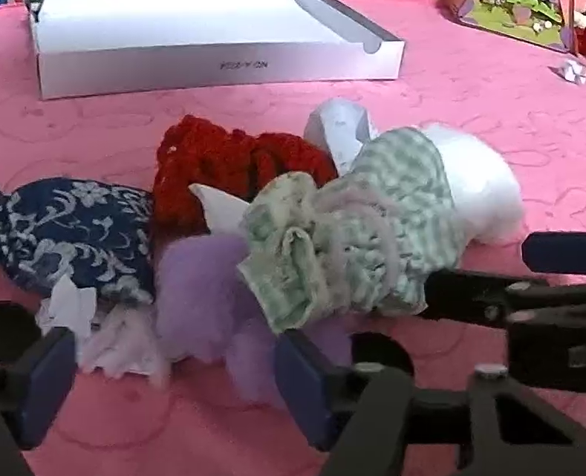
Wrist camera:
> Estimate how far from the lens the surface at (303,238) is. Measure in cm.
17.6
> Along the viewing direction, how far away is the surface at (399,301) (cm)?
20.8
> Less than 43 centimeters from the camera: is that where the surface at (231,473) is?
yes
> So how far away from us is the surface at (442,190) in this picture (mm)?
215
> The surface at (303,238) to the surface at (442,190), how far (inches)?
2.8
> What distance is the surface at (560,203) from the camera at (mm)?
358
